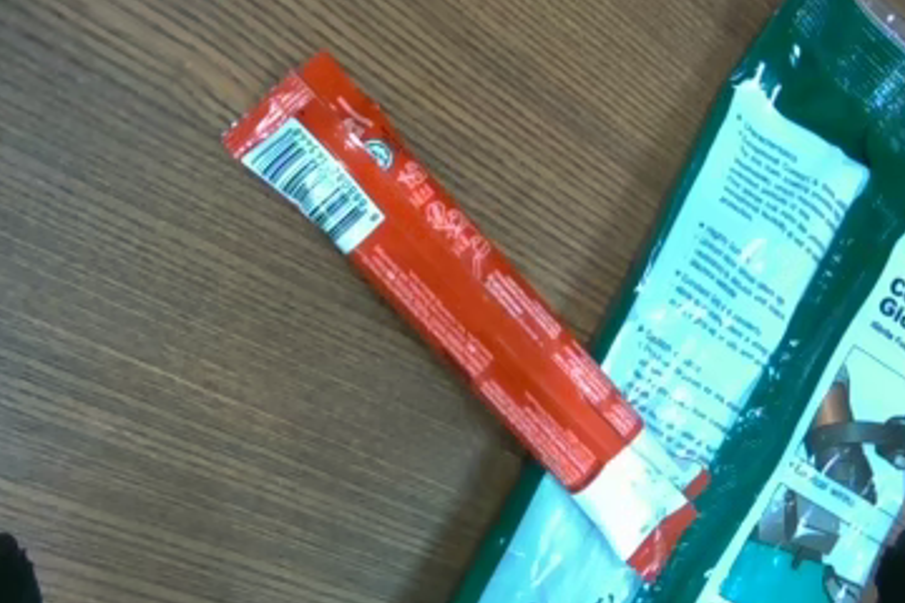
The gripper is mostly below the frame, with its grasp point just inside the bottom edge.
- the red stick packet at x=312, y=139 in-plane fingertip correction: left by 3.5 cm, then up by 1.9 cm
